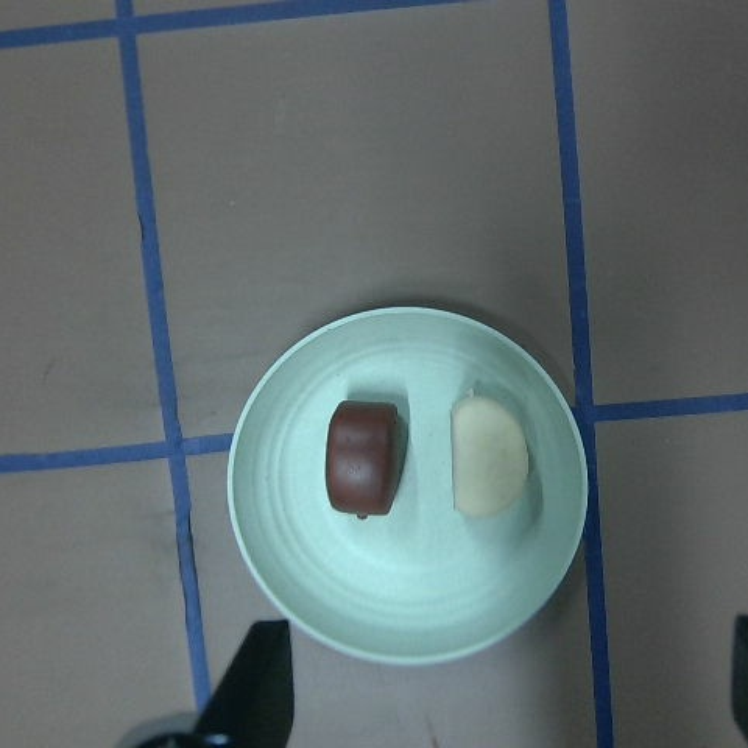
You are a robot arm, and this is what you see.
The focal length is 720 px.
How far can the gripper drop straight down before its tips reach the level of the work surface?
The drop is 26.5cm.
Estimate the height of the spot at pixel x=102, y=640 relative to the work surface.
Its height is 0.0cm.
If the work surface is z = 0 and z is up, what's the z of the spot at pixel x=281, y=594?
Its height is 2.3cm.
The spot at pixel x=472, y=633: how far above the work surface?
Its height is 1.9cm.
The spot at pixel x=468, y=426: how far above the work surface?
Its height is 2.5cm.
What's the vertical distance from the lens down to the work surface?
It's 42.0cm up.
